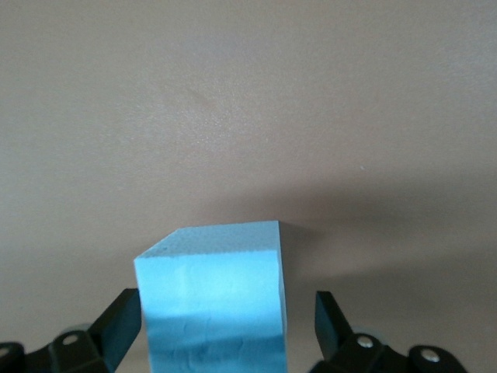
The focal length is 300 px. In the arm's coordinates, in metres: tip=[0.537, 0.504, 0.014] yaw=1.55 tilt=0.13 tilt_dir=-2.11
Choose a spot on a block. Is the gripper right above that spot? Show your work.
Block: pixel (211, 287)
Going straight down, the gripper lands at: (230, 297)
Error right in the picture ~ 0.002 m
Error up in the picture ~ 0.024 m
Picture right, in the arm's axes = (cos(yaw), sin(yaw)) = (cos(1.55), sin(1.55)) = (0.021, 1.000)
Picture up, in the arm's axes = (-sin(yaw), cos(yaw)) = (-1.000, 0.021)
Move = error right * picture right + error up * picture up = 0.002 * (0.021, 1.000) + 0.024 * (-1.000, 0.021) = (-0.024, 0.003) m
New position = tip + move = (0.537, 0.504) + (-0.024, 0.003) = (0.513, 0.507) m
Distance to move = sqrt((-0.024)**2 + 0.003**2) = 0.024 m
Lined up (within 0.02 m)? 0.024 >= 0.02, so no
